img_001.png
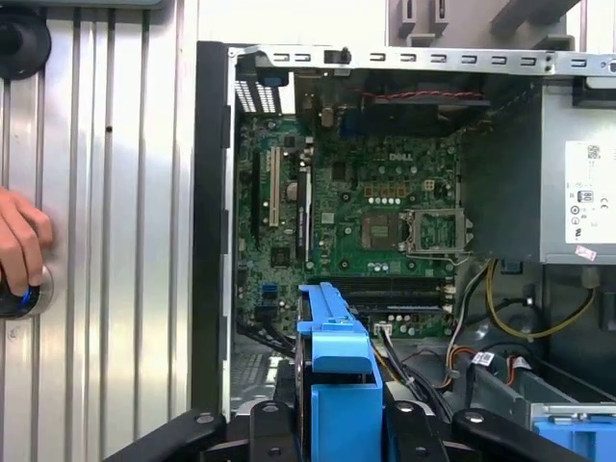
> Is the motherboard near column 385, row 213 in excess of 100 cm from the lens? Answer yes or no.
no
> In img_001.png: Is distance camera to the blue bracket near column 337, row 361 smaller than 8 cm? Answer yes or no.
no
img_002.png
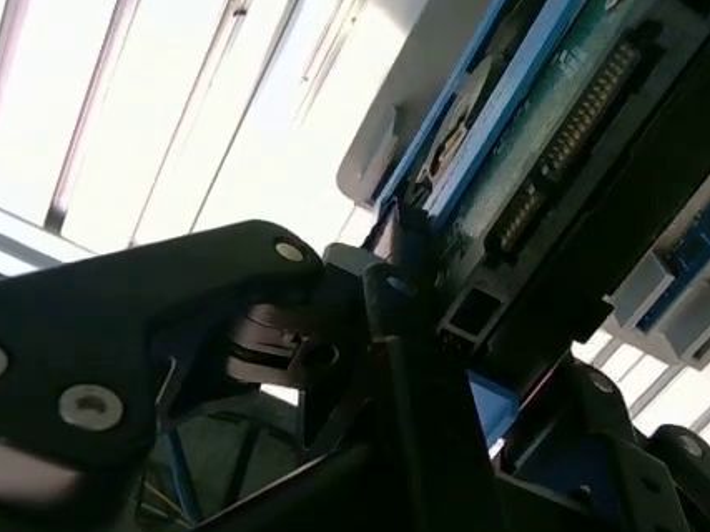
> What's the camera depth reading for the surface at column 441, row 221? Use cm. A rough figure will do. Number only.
15
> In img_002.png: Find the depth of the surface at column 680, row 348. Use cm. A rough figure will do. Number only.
31
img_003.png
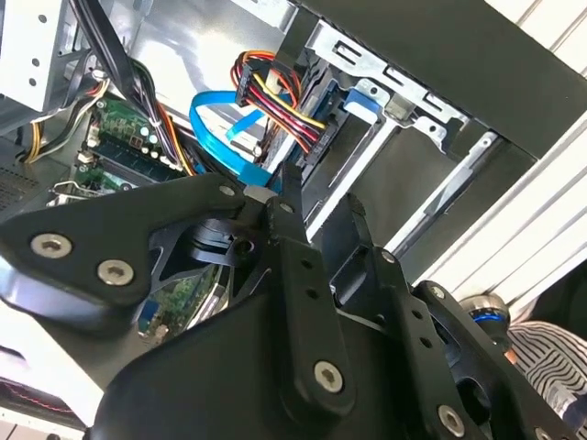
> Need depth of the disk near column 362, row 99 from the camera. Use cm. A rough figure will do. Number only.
17
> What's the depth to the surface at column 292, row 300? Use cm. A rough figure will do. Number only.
8
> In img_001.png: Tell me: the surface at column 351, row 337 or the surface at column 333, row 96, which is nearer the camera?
surface at column 351, row 337
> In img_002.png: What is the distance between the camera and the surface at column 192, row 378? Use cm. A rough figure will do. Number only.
10
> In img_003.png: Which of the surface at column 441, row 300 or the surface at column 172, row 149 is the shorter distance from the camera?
surface at column 441, row 300
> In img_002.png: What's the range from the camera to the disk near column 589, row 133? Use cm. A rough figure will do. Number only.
10
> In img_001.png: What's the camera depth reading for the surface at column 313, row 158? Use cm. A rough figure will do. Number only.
36
